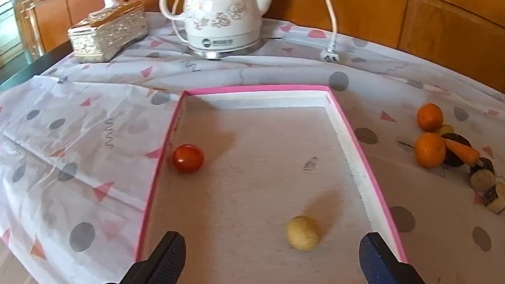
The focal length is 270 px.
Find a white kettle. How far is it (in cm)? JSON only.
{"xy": [223, 10], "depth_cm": 41.5}
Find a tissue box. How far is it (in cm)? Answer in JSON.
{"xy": [99, 36], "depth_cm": 45.2}
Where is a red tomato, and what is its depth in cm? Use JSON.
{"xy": [188, 158], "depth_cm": 25.1}
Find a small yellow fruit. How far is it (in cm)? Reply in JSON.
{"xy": [302, 233], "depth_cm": 19.6}
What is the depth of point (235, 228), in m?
0.221
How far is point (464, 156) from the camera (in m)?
0.269
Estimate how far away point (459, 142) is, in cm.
28.8
